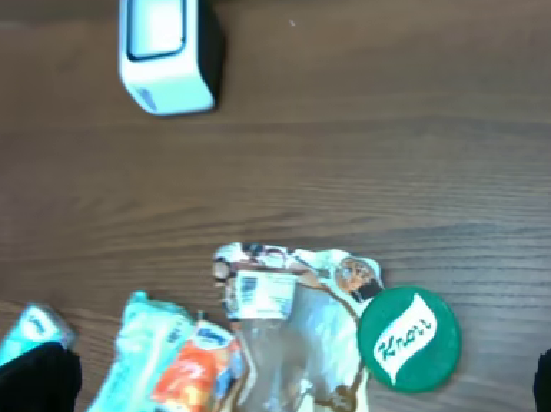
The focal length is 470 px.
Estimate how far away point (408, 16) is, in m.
0.473
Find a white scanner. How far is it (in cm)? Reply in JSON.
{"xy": [166, 40], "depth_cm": 45.9}
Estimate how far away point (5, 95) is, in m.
0.626
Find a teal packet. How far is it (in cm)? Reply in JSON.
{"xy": [146, 361], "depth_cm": 40.4}
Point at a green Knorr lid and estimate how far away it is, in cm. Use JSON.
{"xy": [407, 338], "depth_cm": 29.0}
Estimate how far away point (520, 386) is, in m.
0.338
